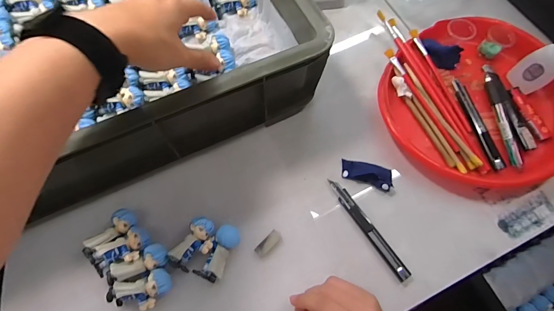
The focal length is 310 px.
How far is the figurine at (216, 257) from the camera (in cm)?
35.5
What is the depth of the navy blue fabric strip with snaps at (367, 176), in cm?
40.0
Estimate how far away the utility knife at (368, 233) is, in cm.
37.5
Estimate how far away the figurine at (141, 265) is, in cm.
34.8
